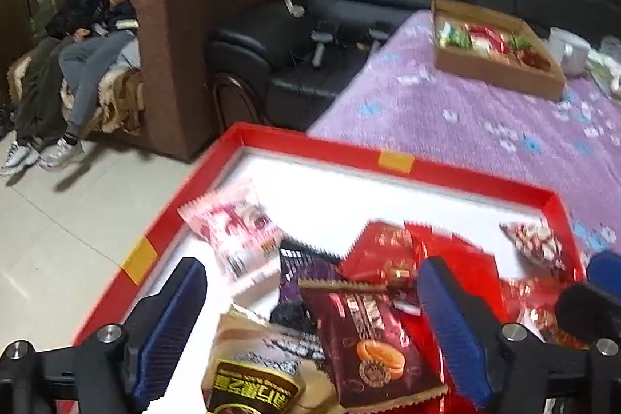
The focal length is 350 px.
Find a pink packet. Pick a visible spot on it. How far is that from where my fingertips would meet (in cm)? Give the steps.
Where the fingertips would meet: at (310, 259), depth ≈ 13.1 cm
Pink packet: at (230, 226), depth ≈ 19.4 cm
Forward = object depth - fingertip depth = 19.4 - 13.1 = 6.3 cm
Right of the fingertips ≈ -4.5 cm
Down from the fingertips ≈ -0.2 cm
Distance = sqrt(forward^2 + right^2 + down^2) = sqrt(6.3^2 + (-4.5)^2 + (-0.2)^2) = 7.7 cm
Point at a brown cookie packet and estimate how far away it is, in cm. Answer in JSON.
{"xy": [374, 353], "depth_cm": 12.5}
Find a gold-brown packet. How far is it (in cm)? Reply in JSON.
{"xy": [265, 410], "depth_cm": 10.0}
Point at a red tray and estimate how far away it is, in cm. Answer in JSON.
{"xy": [386, 158], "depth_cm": 25.2}
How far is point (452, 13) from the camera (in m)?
0.630
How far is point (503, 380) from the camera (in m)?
0.057
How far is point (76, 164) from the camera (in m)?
1.485
